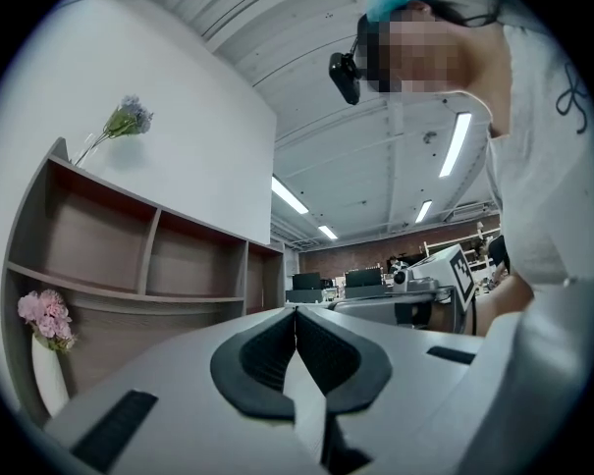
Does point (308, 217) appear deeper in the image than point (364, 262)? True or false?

False.

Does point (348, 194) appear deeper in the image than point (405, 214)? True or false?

False.

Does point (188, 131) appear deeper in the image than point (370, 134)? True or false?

False.

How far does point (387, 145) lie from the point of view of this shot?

From the lens, point (387, 145) is about 1.83 meters away.

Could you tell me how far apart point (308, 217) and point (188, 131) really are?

Point (308, 217) and point (188, 131) sit about 3.43 meters from each other.

